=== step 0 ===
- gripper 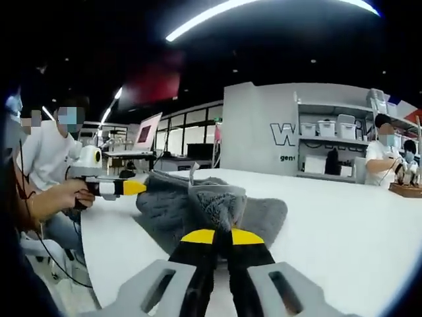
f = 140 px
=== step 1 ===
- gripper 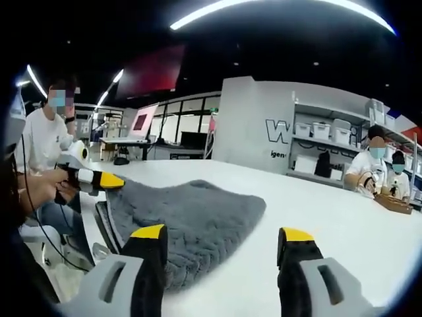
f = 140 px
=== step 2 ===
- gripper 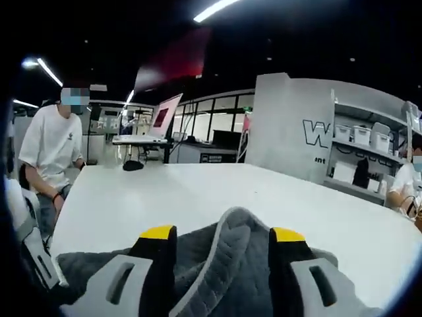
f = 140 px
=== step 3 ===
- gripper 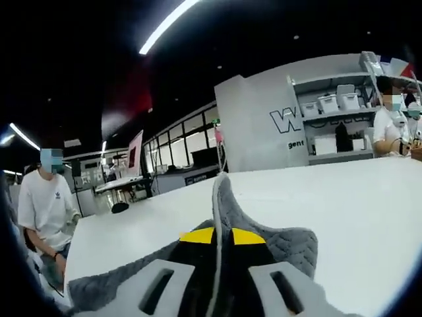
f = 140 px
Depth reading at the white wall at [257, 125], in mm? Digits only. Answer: 2654
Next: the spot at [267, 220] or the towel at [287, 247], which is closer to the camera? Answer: towel at [287, 247]
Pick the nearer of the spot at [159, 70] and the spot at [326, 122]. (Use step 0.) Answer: spot at [159, 70]
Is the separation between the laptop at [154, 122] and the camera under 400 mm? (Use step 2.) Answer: no
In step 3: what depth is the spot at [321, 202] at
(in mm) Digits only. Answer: 290
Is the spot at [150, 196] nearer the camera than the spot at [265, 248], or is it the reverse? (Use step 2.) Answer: spot at [265, 248]
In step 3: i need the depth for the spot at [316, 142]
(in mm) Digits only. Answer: 1726
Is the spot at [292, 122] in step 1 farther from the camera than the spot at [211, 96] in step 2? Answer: no
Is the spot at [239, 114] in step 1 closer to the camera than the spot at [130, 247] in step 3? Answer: no
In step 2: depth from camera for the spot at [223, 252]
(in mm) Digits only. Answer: 146
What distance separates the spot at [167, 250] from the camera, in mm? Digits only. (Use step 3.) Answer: 214
